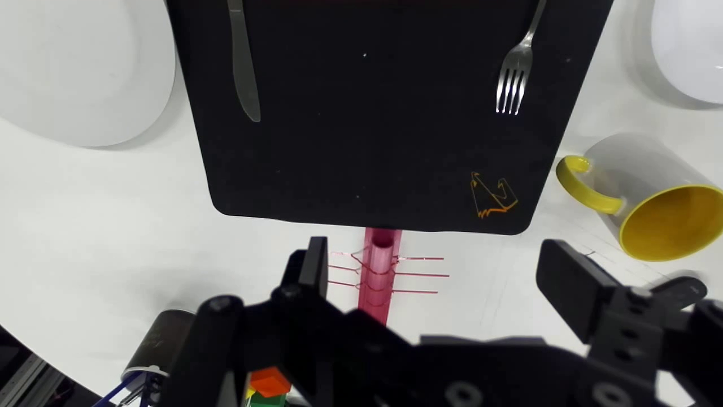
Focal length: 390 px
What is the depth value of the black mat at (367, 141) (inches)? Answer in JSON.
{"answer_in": 15.6}
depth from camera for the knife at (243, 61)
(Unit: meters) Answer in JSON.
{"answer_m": 0.360}
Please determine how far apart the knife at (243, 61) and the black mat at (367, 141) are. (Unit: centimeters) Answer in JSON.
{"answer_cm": 14.0}
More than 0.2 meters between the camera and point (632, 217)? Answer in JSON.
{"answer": true}
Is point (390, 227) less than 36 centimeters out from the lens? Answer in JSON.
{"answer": false}
